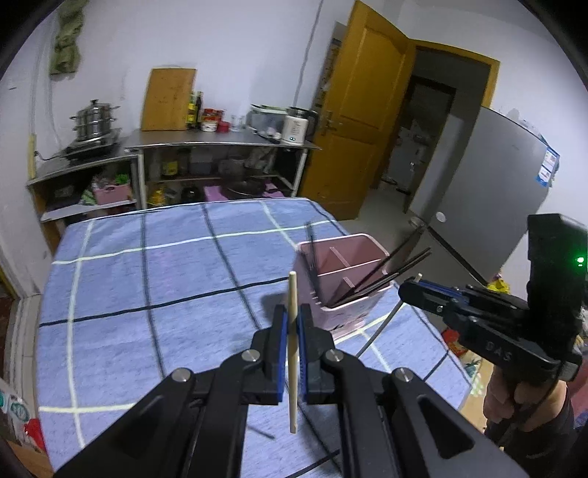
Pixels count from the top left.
* **the point at (x=208, y=379) observed depth:** 6.8 centimeters
* **estimated depth of the point at (x=226, y=246):** 46.4 centimeters
* **nearer to lens (the point at (x=103, y=175) / the point at (x=396, y=220)):** The point at (x=103, y=175)
